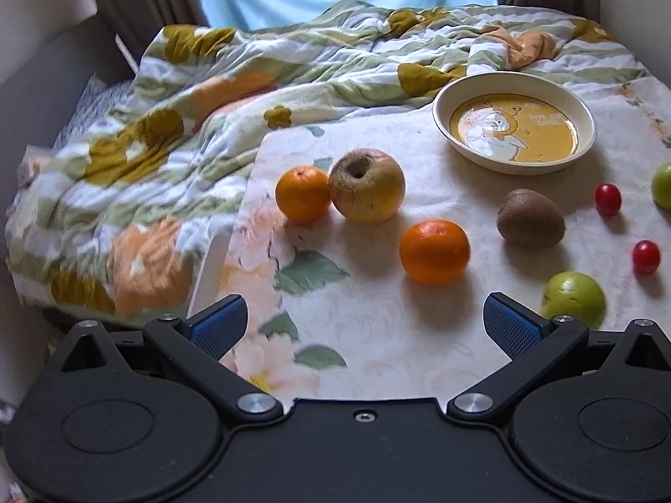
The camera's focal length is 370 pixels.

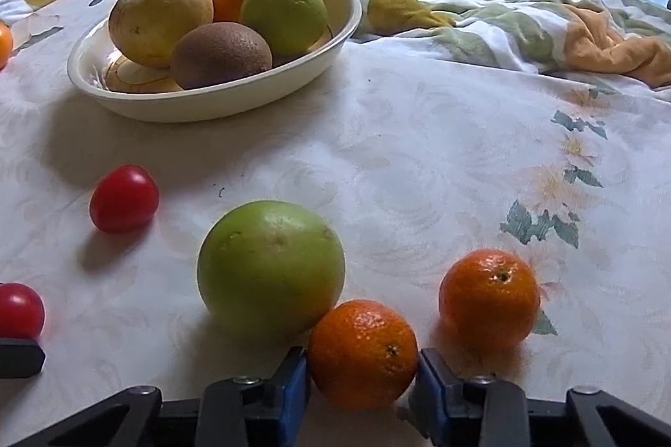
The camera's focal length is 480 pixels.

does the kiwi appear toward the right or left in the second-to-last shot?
Right
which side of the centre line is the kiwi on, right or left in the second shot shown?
Left
